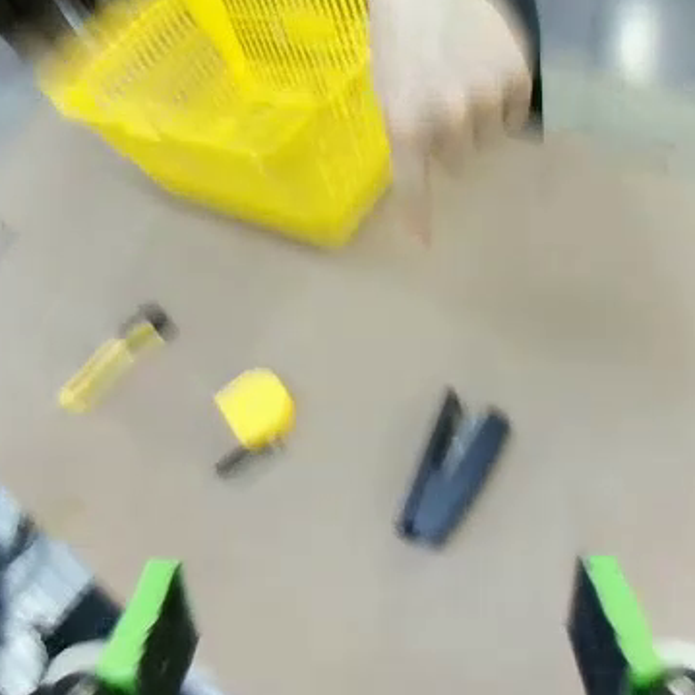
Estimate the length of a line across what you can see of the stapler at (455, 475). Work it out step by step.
Actual size ≈ 4.9 cm
Edges: (420, 462), (482, 485)
Apparent size = √((482 − 420)² + (485 − 462)²) = 66 px
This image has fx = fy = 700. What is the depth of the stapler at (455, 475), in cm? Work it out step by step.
Depth = focal length × actual size / apparent size = 700 × 4.9 / 66 = 52.0 cm
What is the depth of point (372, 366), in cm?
60.2
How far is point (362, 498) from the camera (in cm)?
55.0
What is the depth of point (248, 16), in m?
0.747
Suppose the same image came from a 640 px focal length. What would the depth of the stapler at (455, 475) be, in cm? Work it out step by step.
Depth = focal length × actual size / apparent size = 640 × 4.9 / 66 = 47.5 cm
